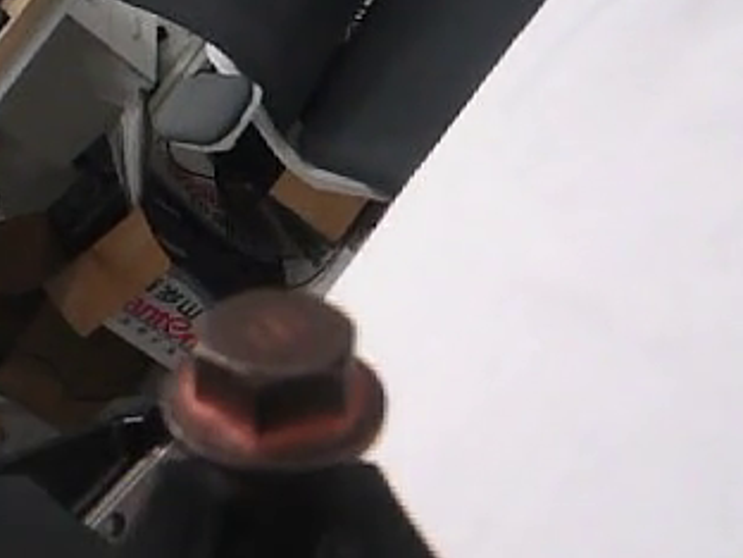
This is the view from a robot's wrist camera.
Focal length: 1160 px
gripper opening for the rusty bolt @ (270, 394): 1.8 cm.
